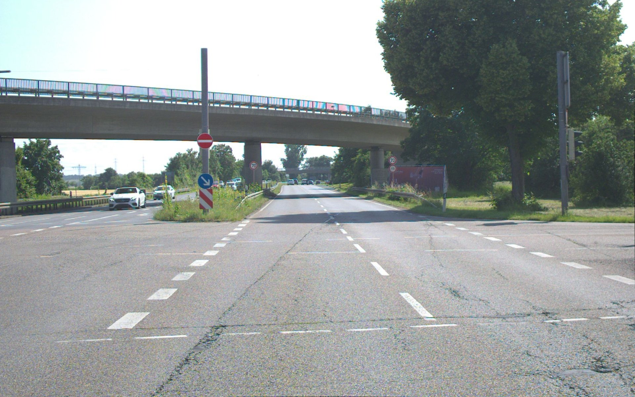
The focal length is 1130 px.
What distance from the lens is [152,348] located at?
1033 centimetres

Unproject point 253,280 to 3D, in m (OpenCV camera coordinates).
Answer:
(-0.94, 1.30, 17.29)

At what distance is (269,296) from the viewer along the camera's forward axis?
15.0 metres

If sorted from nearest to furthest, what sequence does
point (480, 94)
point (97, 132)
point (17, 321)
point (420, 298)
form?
point (17, 321) < point (420, 298) < point (480, 94) < point (97, 132)

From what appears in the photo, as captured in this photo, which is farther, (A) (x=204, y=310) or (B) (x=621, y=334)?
(A) (x=204, y=310)

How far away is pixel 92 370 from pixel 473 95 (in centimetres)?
4622

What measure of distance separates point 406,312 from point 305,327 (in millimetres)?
1662

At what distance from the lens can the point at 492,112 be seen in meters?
53.1

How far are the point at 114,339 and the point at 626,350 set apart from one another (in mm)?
4758

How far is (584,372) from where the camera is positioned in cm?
915

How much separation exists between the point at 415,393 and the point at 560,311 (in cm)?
551

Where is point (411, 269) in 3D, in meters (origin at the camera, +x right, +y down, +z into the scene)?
(1.63, 1.28, 19.31)

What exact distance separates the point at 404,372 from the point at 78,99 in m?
63.0

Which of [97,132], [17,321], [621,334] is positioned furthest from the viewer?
[97,132]

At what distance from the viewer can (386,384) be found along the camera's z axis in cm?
859

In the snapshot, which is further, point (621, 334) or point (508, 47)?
point (508, 47)

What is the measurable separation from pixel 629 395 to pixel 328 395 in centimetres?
215

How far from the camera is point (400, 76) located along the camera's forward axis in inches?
2104

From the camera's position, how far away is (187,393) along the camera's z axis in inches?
319

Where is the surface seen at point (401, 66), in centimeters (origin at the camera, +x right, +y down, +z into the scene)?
(403, -592, 5295)

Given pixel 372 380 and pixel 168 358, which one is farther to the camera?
pixel 168 358

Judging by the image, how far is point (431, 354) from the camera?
9.98 meters

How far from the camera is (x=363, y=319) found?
12342mm
